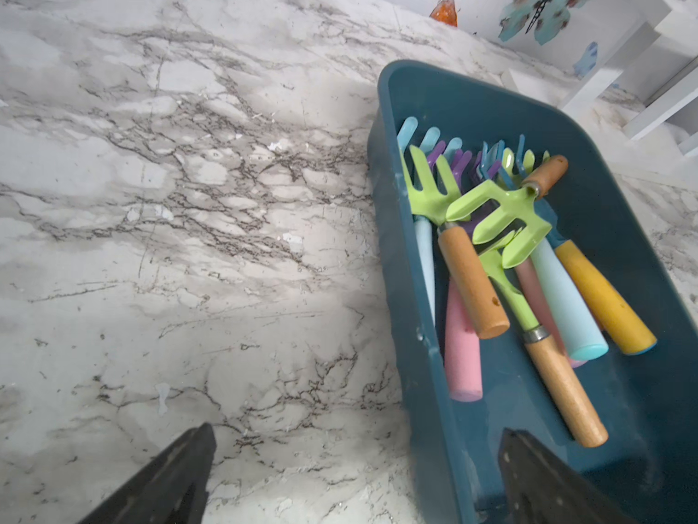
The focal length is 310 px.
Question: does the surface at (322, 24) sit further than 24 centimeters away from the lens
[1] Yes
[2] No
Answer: [1] Yes

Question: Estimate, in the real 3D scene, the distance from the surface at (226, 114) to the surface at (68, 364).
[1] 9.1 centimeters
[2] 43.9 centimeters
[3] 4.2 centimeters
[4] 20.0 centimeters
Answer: [4] 20.0 centimeters

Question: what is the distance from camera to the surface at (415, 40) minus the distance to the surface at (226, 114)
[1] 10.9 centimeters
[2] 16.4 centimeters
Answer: [2] 16.4 centimeters

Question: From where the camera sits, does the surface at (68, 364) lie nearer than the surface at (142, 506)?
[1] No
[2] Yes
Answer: [1] No

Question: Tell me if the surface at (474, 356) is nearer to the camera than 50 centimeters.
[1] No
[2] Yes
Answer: [2] Yes

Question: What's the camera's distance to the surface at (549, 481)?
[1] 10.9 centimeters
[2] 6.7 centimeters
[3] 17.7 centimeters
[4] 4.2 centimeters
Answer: [2] 6.7 centimeters

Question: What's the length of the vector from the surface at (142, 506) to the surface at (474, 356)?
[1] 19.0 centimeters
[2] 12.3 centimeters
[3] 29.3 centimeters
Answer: [1] 19.0 centimeters

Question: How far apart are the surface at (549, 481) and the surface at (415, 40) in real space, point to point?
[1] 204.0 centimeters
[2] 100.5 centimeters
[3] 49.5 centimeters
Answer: [3] 49.5 centimeters

